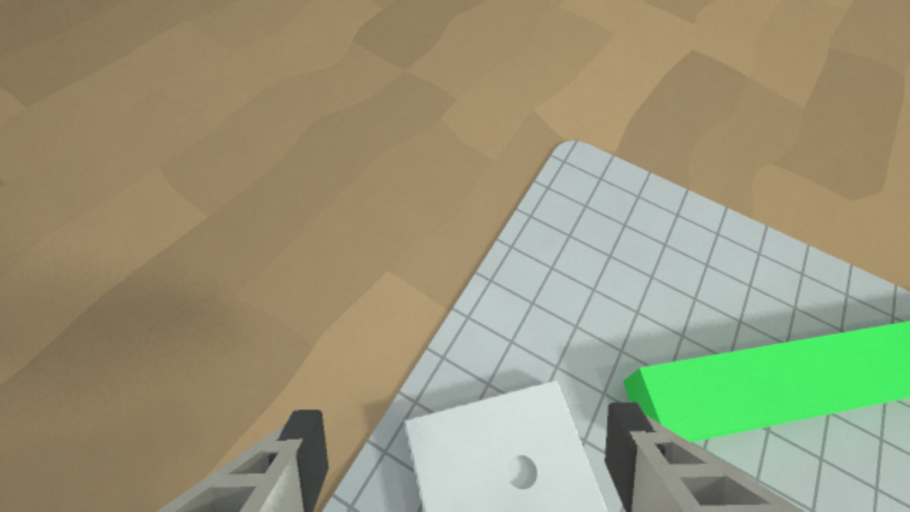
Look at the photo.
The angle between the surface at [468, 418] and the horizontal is 0 deg.
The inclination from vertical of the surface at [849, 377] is 90 deg.
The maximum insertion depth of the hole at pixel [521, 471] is 0.4 centimeters.
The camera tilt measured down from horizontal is 59 deg.
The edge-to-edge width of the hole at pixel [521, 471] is 1.1 centimeters.
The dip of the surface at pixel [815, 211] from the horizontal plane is 0 deg.
